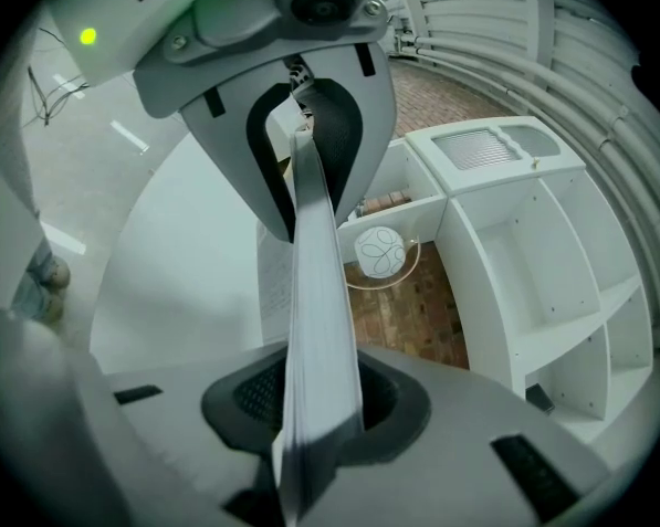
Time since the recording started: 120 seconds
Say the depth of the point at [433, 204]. Approx. 371mm.
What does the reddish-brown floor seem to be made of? It seems to be made of bricks, or something patterned to look like them.
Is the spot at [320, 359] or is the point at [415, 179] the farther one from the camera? The point at [415, 179].
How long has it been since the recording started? 120 seconds
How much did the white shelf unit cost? The photo doesn't show its price, so I can't tell.
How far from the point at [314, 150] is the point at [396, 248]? Approx. 311mm.
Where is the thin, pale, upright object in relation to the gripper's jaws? Between the jaws
